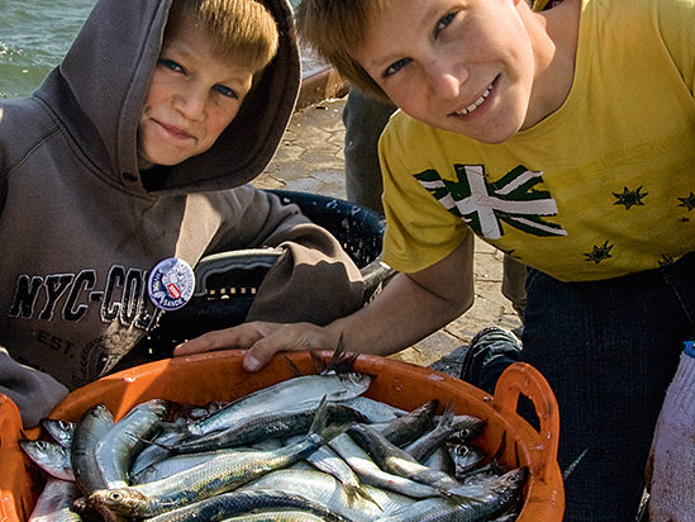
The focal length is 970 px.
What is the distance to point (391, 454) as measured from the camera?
2.37 m

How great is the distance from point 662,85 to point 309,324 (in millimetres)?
1157

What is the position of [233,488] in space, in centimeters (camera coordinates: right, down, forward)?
(-26, 52, 222)

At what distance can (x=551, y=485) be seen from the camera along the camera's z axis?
198cm

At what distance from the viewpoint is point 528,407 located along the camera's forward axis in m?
2.85

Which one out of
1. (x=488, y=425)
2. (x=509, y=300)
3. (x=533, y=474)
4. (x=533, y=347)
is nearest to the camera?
(x=533, y=474)

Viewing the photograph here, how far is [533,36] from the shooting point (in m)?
2.44

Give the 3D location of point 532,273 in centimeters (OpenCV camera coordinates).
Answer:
(59, 4, 314)

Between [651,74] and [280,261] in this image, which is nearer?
[651,74]

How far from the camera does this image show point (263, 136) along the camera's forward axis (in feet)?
10.5

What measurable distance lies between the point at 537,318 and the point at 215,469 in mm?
1170

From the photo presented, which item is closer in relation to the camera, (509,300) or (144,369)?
(144,369)

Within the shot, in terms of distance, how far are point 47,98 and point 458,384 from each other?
56.6 inches

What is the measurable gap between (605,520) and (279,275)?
1230 millimetres

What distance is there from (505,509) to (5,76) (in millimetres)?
11591

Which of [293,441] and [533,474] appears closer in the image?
[533,474]

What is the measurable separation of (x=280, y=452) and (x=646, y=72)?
4.30ft

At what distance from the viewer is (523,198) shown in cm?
264

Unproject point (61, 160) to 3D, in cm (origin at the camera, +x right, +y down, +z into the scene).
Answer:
(-81, -28, 272)

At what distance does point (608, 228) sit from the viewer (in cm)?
267

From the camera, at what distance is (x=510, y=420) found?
2.34 metres

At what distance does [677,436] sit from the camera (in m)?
2.24

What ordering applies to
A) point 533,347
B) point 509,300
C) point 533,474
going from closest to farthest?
1. point 533,474
2. point 533,347
3. point 509,300
